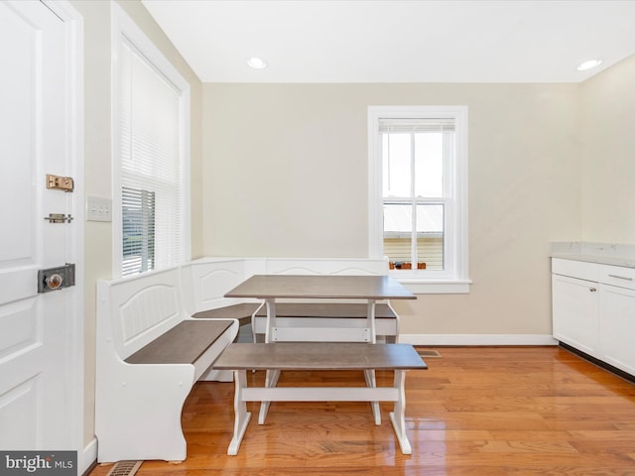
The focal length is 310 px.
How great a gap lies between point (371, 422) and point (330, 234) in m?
1.72

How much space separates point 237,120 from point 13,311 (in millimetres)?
2450

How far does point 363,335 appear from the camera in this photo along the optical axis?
2.28m

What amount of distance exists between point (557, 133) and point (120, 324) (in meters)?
4.06

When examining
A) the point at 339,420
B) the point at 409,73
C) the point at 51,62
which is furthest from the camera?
the point at 409,73

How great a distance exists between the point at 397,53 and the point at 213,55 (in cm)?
156

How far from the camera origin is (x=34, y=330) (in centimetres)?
131

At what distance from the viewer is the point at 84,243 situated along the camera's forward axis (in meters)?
1.54

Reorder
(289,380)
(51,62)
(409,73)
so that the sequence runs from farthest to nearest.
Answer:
(409,73)
(289,380)
(51,62)

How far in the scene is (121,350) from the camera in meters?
1.68

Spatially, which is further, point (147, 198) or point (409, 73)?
point (409, 73)

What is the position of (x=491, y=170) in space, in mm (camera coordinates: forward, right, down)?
(3133, 1755, -685)

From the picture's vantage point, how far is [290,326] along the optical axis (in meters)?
2.37

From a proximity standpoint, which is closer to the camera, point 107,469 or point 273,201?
point 107,469

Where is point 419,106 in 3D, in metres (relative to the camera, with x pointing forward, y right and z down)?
(3.13, 1.02, -1.32)

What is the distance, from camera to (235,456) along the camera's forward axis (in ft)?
5.43

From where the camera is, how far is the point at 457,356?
115 inches

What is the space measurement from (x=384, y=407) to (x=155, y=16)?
10.3ft

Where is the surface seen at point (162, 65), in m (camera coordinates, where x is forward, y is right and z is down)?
(2.33, -1.16, -1.29)

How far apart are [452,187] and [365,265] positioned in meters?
1.24

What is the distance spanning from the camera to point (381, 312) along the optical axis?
2533mm

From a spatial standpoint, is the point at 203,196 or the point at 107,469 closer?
the point at 107,469

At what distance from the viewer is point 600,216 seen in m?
2.96
